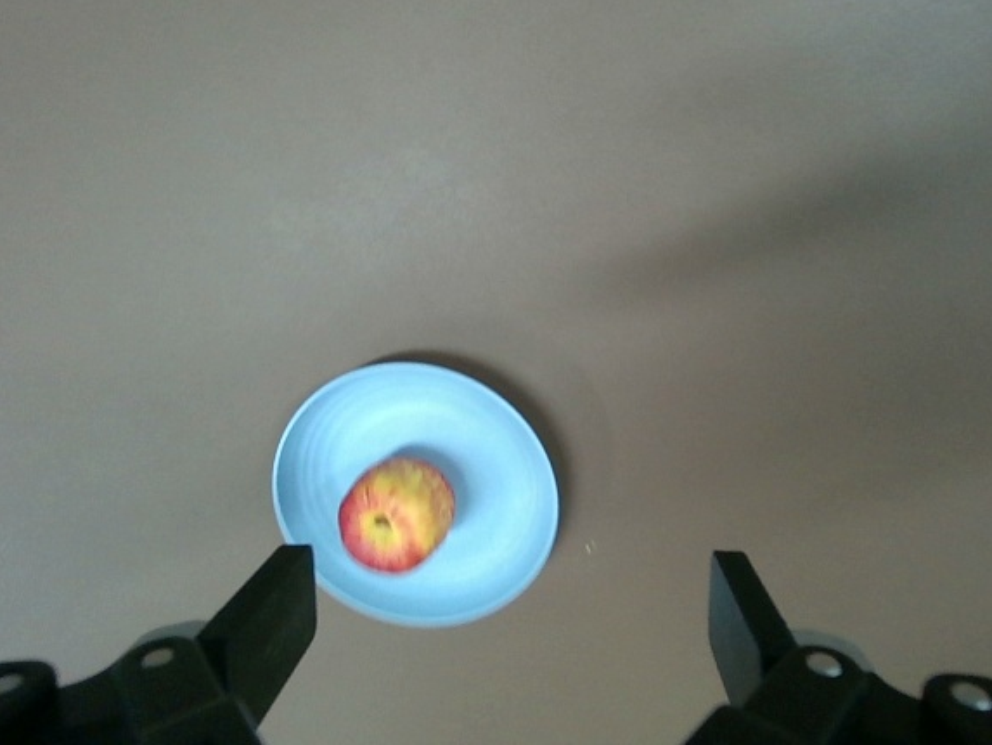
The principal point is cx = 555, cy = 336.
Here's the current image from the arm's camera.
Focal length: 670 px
<question>With the camera at the origin and axes x right, y down, z forward, what are the coordinates of the apple in mm?</question>
<answer>(-99, 109, 422)</answer>
